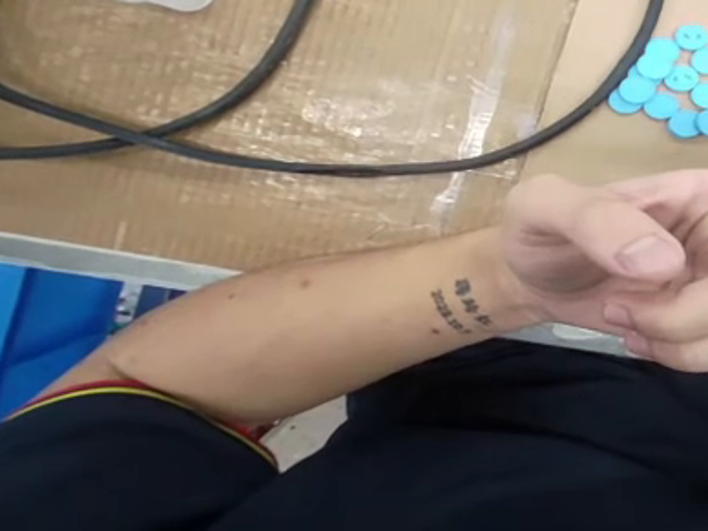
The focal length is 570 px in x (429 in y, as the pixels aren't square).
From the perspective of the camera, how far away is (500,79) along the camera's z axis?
0.27m

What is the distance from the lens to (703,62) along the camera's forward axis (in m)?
0.22

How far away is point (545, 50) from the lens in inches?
10.06

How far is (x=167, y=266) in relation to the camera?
364 millimetres

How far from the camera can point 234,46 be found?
0.31 metres

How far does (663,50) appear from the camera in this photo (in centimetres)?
22.9

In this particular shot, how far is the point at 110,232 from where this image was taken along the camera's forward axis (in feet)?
1.19

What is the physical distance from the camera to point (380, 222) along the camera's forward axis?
312 mm

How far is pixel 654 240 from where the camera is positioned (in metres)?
0.12
